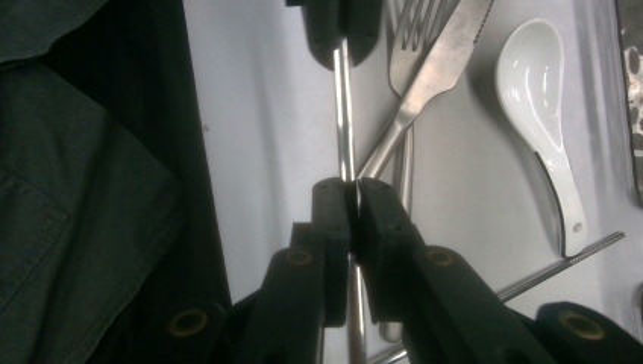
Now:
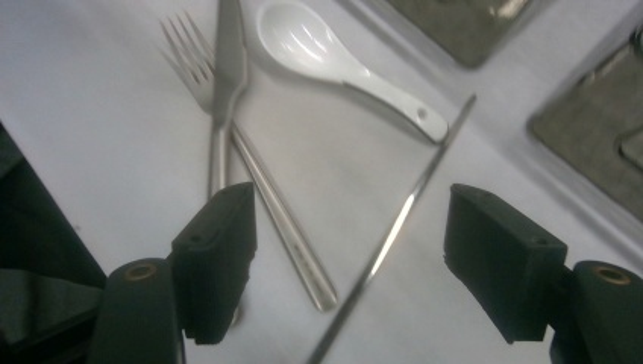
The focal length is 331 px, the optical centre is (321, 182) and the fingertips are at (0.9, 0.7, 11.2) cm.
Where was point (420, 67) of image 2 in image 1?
[600, 172]
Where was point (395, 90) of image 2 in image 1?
[573, 195]
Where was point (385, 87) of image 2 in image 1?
[569, 188]
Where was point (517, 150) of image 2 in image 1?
[615, 302]
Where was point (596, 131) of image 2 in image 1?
out of view
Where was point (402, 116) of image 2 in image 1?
[559, 217]
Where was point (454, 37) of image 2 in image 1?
out of view
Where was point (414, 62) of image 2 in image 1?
[599, 164]
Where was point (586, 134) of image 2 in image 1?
out of view
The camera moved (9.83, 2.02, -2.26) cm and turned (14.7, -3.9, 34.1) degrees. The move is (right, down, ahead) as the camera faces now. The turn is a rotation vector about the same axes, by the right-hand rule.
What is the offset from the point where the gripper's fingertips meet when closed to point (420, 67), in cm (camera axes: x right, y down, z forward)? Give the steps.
Same point in image 1: (600, 172)
Lens distortion: small
Without the rotation = (600, 172) rotated by (-14.7, 3.9, -34.1) degrees = (596, 88)
Parallax in x = 596 - 420 = 176 px
Pixels from centre = 596 - 321 = 275 px
Depth = (focal length * move right - pixels from centre * move ahead) / parallax = (331 * 9.83 - 275 * (-2.26)) / 176 = (3253.73 - (-621.5)) / 176 = 3875.23 / 176 = 22.0 cm
Right of the camera = (x - centre x) * depth / focal length = (420 - 321) * 22.0 / 331 = 6.6 cm
Down from the camera = (y - centre y) * depth / focal length = (67 - 182) * 22.0 / 331 = -7.6 cm
From the fingertips = (right, down, depth) - fingertips = (6.6, -7.6, 22.0) - (0.9, 0.7, 11.2) = (5.7, -8.3, 10.8) cm
Between the fingers? no
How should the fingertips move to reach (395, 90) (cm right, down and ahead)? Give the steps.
Same point in image 1: (573, 195)
Lens distortion: small
Without the rotation = (573, 195) rotated by (-14.7, 3.9, -34.1) degrees = (592, 121)
Parallax in x = 592 - 395 = 197 px
Pixels from centre = 592 - 321 = 271 px
Depth = (focal length * move right - pixels from centre * move ahead) / parallax = (331 * 9.83 - 271 * (-2.26)) / 197 = (3253.73 - (-612.46)) / 197 = 3866.19 / 197 = 19.6 cm
Right of the camera = (x - centre x) * depth / focal length = (395 - 321) * 19.6 / 331 = 4.4 cm
Down from the camera = (y - centre y) * depth / focal length = (90 - 182) * 19.6 / 331 = -5.4 cm
From the fingertips = (right, down, depth) - fingertips = (4.4, -5.4, 19.6) - (0.9, 0.7, 11.2) = (3.5, -6.1, 8.4) cm
Between the fingers? no
